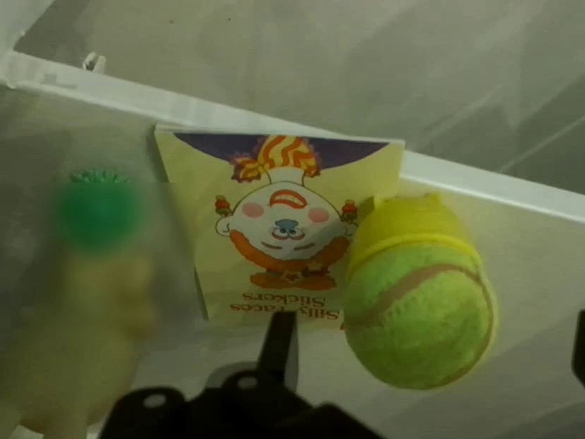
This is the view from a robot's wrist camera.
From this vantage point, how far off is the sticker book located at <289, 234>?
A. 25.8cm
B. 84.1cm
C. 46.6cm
A.

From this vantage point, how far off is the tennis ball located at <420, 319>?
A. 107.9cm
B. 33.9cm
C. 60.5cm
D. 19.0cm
D.

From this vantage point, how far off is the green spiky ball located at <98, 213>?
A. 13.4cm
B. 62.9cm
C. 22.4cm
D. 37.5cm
C.

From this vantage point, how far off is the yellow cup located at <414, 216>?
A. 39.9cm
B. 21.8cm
B.

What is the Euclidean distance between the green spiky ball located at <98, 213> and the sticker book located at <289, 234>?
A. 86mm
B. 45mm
A.

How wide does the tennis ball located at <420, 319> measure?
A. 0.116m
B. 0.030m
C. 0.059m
C.

